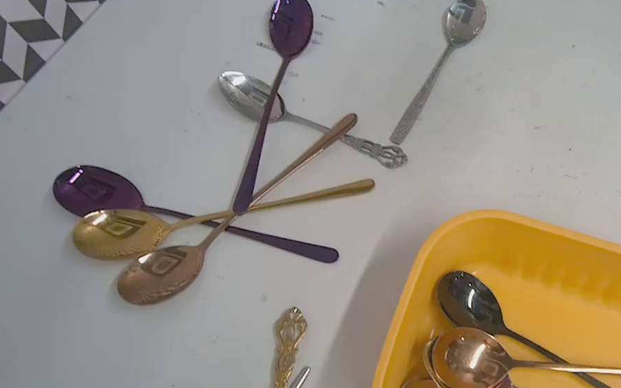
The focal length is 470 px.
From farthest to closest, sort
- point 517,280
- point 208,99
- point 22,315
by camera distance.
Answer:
point 208,99
point 22,315
point 517,280

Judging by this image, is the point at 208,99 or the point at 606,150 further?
the point at 208,99

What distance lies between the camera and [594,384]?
0.883 feet

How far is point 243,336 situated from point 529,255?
21.3 cm

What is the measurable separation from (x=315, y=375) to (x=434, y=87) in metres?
0.257

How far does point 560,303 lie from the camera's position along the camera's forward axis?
30.4cm

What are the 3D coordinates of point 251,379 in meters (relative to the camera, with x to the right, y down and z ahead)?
(-0.038, 0.122, 0.339)

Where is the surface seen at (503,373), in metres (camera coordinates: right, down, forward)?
(0.123, 0.110, 0.275)

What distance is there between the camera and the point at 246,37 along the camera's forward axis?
1.634ft

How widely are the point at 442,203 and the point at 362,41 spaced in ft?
0.596

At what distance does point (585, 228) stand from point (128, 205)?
0.361 m

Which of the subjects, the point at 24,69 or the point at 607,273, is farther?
the point at 24,69

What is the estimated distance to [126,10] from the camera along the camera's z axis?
542 millimetres

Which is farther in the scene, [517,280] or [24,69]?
[24,69]

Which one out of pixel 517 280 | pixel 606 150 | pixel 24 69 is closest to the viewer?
pixel 517 280

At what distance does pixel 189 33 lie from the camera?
0.514m

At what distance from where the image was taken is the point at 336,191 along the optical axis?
1.291 ft

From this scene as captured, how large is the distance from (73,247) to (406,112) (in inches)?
11.03

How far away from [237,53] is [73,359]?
0.901ft

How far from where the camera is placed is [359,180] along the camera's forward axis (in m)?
0.393

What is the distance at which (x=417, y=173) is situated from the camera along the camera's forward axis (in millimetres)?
386

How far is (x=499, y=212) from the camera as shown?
28.5cm

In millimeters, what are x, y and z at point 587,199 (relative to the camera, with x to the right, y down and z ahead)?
(224, 2, 339)
